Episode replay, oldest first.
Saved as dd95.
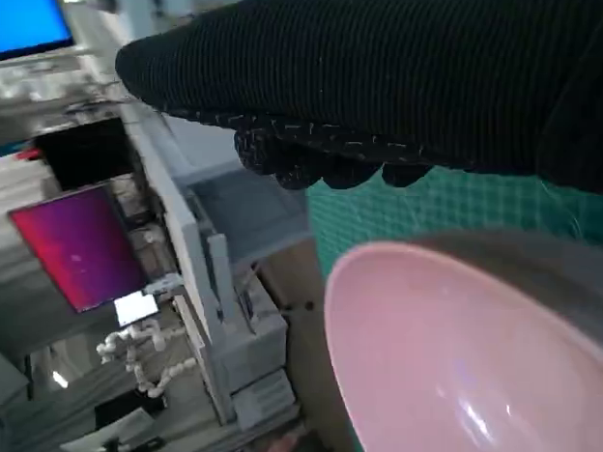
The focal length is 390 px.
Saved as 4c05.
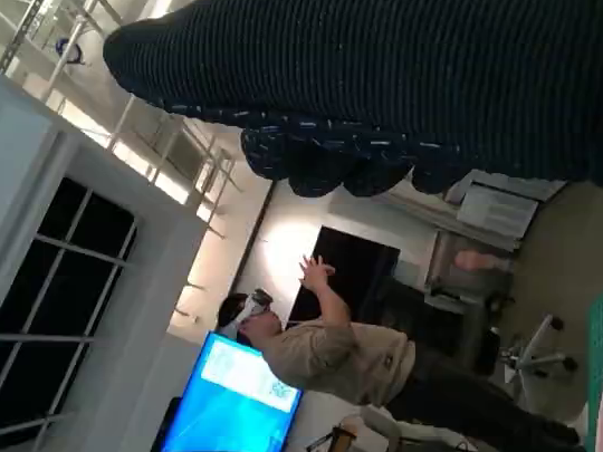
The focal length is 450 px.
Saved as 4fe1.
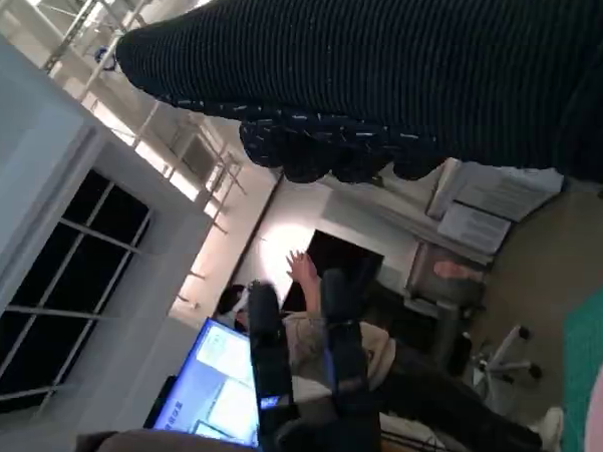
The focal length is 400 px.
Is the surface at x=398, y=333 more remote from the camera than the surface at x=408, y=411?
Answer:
Yes
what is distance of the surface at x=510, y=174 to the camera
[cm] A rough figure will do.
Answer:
287 centimeters
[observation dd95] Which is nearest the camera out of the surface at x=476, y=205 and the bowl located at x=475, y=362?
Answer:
The bowl located at x=475, y=362
